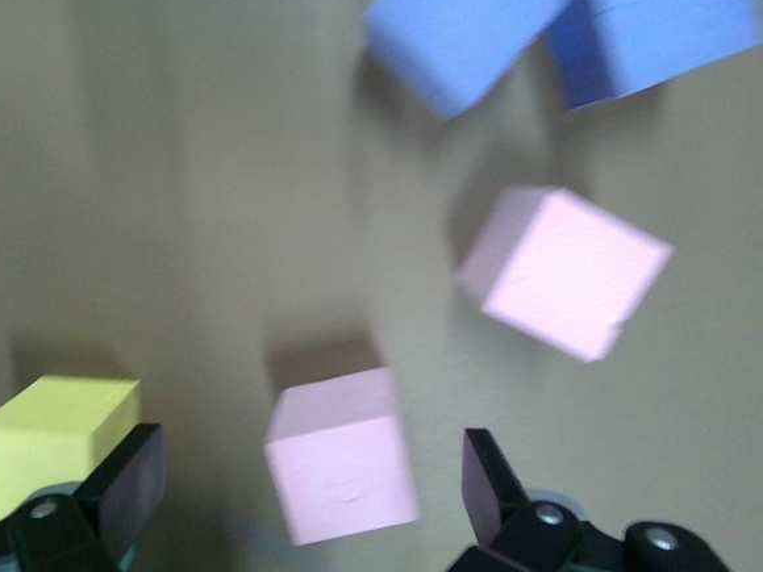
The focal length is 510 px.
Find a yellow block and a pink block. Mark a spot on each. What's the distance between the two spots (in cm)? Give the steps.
Yellow block: pixel (59, 428), depth ≈ 25.2 cm
Pink block: pixel (557, 268), depth ≈ 22.5 cm
Gap across the image ≈ 24.9 cm
Depth gap = 25.2 - 22.5 = 2.7 cm
Distance = √(gap across the image² + depth gap²) = √(24.9² + 2.7²) = 25.0 cm
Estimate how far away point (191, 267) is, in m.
0.291
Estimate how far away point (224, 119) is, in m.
0.275
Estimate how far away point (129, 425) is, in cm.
29.5
